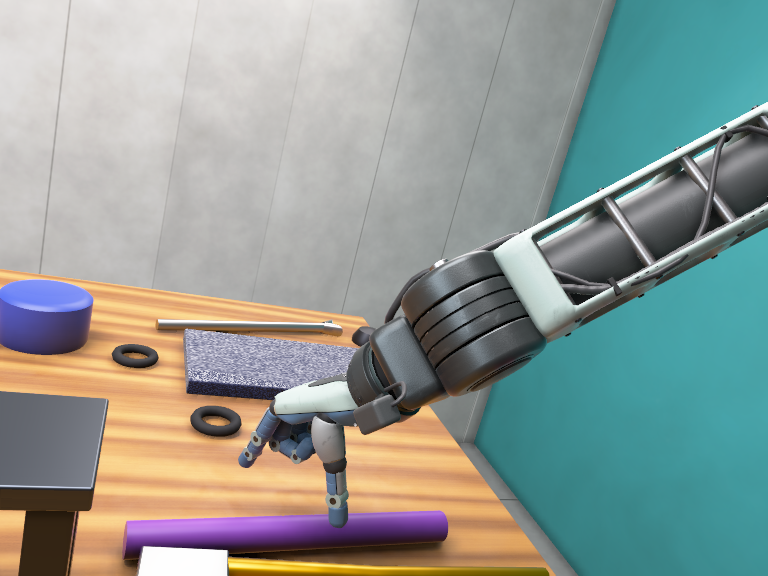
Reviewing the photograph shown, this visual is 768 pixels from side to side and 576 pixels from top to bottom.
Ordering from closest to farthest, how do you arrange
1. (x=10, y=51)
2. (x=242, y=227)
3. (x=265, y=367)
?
1. (x=265, y=367)
2. (x=10, y=51)
3. (x=242, y=227)

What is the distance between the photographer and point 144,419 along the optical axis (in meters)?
0.679

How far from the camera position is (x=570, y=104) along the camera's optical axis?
2126 millimetres

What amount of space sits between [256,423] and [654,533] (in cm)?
130.3

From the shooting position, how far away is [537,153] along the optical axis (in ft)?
7.050

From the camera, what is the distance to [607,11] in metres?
2.058

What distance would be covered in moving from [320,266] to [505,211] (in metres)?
0.663

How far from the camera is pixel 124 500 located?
1.807ft

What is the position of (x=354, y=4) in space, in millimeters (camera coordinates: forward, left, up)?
(1815, 84, 806)

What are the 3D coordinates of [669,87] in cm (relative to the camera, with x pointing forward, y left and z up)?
(178.5, -79.8, 56.0)

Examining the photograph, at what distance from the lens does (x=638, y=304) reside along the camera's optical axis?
1.778 m

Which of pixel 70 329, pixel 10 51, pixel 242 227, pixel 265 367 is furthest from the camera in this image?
pixel 242 227

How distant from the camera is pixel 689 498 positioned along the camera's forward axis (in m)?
1.536

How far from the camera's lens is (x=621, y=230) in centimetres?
42.8

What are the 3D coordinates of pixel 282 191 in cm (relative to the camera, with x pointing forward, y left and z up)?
(192.8, 30.6, 29.1)

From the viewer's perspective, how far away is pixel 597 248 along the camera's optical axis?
1.401ft

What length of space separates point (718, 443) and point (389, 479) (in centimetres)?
112.0

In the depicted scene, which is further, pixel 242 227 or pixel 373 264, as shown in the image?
pixel 373 264

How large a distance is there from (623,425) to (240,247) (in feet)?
4.009

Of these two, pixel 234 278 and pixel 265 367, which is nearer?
pixel 265 367

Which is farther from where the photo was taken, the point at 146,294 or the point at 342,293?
the point at 342,293

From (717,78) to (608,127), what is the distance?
397 mm

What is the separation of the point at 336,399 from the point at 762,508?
50.31 inches
